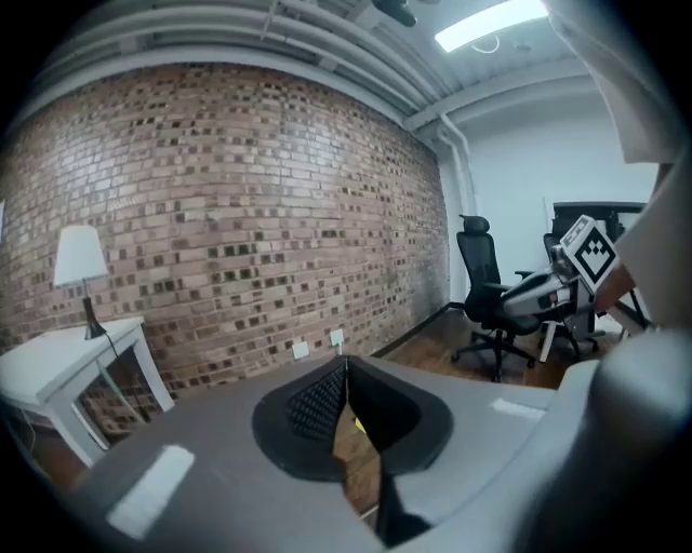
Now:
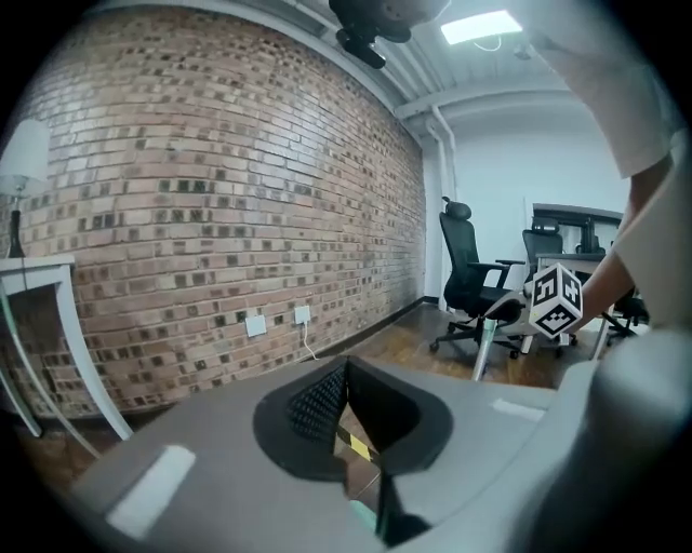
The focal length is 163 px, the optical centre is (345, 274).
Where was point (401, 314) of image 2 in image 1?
[427, 323]
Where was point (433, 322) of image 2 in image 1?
[458, 329]
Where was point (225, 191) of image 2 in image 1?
[265, 249]
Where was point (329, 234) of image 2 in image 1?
[355, 267]
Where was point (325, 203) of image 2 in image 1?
[349, 240]
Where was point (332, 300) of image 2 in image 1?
[361, 322]
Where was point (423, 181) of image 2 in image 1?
[441, 188]
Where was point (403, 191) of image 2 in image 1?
[422, 206]
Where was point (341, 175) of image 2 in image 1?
[360, 210]
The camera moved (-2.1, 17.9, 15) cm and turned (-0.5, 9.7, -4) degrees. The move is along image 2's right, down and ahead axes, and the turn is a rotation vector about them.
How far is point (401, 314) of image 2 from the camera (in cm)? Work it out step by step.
Match in image 1: (427, 323)
Lens distortion: too large to triangulate
Depth ≈ 176.9 cm
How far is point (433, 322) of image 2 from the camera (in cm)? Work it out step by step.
Match in image 1: (458, 329)
Lens distortion: too large to triangulate
Depth ≈ 157.5 cm
